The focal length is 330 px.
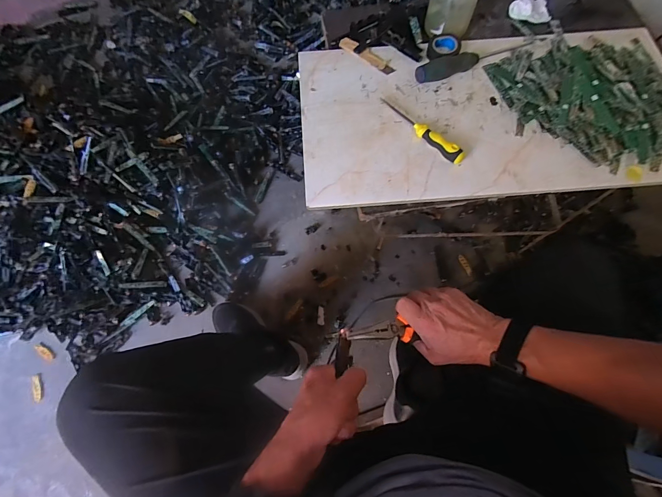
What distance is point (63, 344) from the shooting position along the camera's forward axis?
788mm

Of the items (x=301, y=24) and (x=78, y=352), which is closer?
(x=78, y=352)

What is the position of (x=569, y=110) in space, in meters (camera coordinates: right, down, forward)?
(0.336, -0.195, 0.470)

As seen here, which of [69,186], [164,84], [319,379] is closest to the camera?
[319,379]

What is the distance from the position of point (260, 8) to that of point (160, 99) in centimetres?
48.4

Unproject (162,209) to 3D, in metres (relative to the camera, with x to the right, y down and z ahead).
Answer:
(-0.441, -0.101, 0.875)

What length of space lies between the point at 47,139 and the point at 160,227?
31.2 centimetres

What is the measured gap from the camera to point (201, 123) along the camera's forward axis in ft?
3.103

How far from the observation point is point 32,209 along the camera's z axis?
0.766m

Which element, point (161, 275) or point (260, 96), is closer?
point (161, 275)

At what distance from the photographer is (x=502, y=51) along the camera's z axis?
54.3 cm

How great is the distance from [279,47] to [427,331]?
1056 millimetres

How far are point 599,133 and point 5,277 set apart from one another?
1.209 meters

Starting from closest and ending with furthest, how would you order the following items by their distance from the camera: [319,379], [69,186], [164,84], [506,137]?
1. [319,379]
2. [506,137]
3. [69,186]
4. [164,84]

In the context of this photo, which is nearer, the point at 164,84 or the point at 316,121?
the point at 316,121

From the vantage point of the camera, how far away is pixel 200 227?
88.1 cm

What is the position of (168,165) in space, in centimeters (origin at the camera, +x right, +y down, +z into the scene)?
(-40.9, -21.0, 84.0)

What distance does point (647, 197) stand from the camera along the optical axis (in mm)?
841

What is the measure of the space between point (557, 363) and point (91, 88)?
4.349 feet

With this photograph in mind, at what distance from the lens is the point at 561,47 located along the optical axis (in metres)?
0.531

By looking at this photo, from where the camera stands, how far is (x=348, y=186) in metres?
0.469

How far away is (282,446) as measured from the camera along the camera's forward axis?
11.61 inches

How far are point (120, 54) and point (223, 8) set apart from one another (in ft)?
1.210
